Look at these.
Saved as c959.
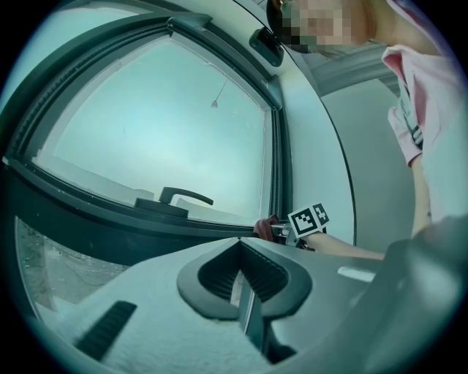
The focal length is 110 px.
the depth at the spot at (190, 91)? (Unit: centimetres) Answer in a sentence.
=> The camera is separated from the spot at (190, 91) by 33.3 cm.
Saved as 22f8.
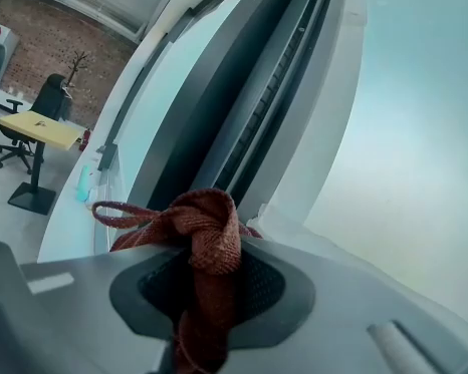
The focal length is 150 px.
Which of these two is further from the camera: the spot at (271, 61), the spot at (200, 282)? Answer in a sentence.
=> Out of the spot at (271, 61) and the spot at (200, 282), the one further from the camera is the spot at (271, 61).
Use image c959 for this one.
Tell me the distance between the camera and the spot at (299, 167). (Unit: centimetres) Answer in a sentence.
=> The distance from the camera to the spot at (299, 167) comes out to 51.8 cm.
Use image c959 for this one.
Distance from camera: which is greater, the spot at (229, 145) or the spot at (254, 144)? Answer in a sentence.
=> Of the spot at (229, 145) and the spot at (254, 144), the more remote from the camera is the spot at (254, 144).
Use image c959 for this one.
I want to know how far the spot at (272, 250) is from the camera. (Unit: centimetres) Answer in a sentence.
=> The spot at (272, 250) has a depth from the camera of 7.8 cm.
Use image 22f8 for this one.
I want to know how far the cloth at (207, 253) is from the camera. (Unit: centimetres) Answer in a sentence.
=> In camera coordinates, the cloth at (207, 253) has a depth of 8.1 cm.
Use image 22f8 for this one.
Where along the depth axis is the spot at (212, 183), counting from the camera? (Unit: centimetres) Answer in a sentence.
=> Looking through the camera, the spot at (212, 183) is about 13.2 cm away.
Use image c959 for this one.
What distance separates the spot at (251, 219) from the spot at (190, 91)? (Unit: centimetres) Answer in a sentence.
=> Measured in 3D, the distance from the spot at (251, 219) to the spot at (190, 91) is 57.5 cm.
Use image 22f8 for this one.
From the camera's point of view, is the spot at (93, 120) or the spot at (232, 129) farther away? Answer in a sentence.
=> Of the spot at (232, 129) and the spot at (93, 120), the one farther from the camera is the spot at (93, 120).
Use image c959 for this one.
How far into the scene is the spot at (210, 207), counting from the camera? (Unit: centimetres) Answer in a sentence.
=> The distance between the lens and the spot at (210, 207) is 33.0 cm.
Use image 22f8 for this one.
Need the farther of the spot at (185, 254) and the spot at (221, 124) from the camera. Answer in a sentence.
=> Of the pair the spot at (185, 254) and the spot at (221, 124), the one farther out is the spot at (221, 124).
